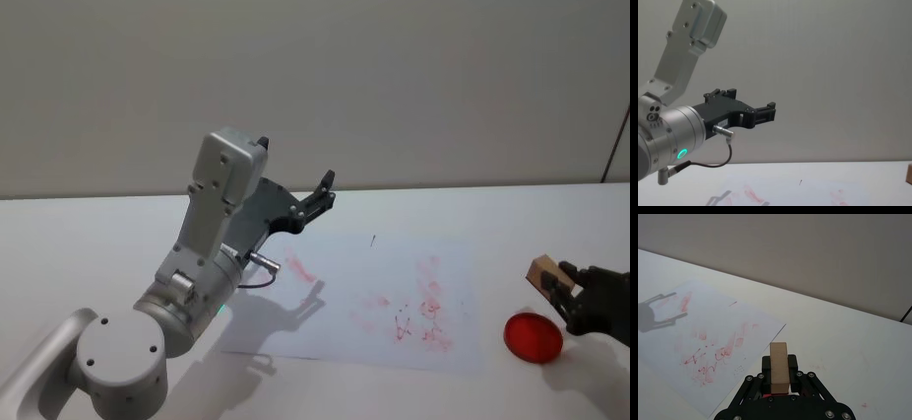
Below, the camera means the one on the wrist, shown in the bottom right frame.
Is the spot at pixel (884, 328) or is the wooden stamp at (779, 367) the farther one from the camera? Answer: The spot at pixel (884, 328), by depth.
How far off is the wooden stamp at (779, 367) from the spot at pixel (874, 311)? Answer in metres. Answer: I'd say 0.340 m.
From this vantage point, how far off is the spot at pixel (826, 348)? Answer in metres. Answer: 0.310 m or so.
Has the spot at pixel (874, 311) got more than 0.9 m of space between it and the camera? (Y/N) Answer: N
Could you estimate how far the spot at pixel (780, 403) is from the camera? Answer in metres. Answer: It's roughly 0.106 m from the lens.
